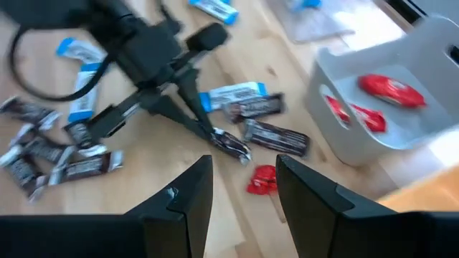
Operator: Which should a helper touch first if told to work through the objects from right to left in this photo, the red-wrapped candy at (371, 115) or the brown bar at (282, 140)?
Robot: the red-wrapped candy
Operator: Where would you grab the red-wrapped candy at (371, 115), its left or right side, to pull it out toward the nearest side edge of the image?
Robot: right
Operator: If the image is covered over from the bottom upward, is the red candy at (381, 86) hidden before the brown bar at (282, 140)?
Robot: no
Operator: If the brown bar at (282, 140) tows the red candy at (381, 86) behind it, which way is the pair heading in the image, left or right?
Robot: left
